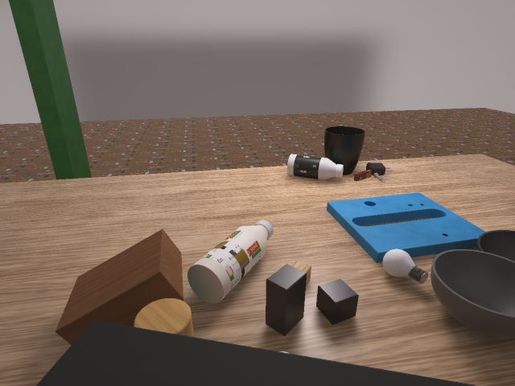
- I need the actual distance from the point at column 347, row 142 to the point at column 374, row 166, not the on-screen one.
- 0.102 metres
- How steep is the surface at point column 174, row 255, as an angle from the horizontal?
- 63 deg
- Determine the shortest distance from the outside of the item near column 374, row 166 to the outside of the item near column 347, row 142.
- 0.026 metres
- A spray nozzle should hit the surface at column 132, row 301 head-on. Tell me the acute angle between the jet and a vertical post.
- 90 deg
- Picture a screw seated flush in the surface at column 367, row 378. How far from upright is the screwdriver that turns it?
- 0 deg
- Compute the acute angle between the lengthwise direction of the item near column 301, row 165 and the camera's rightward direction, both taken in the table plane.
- 22 deg
